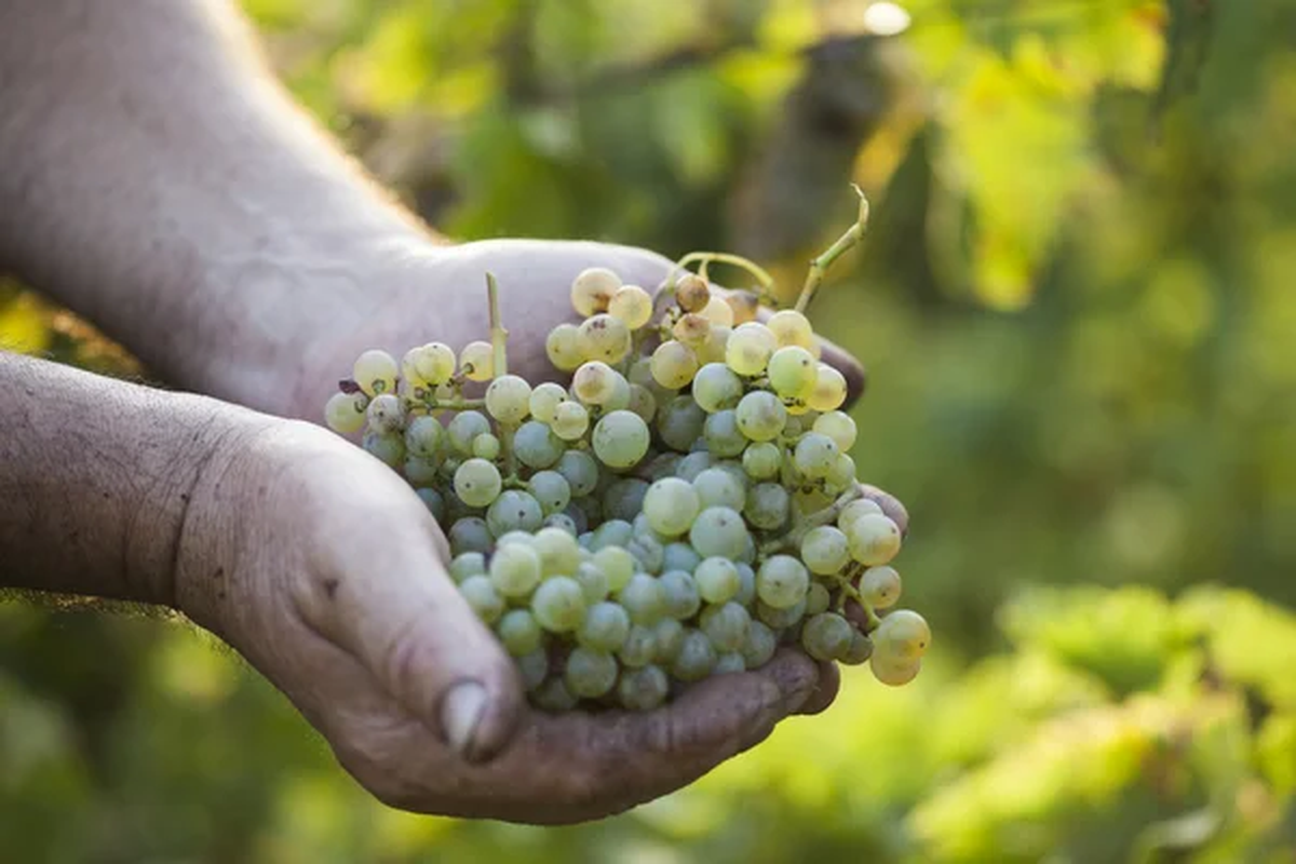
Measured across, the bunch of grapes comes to 119 mm.
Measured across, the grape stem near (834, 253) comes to 4 mm.
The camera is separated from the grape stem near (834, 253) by 637 mm.
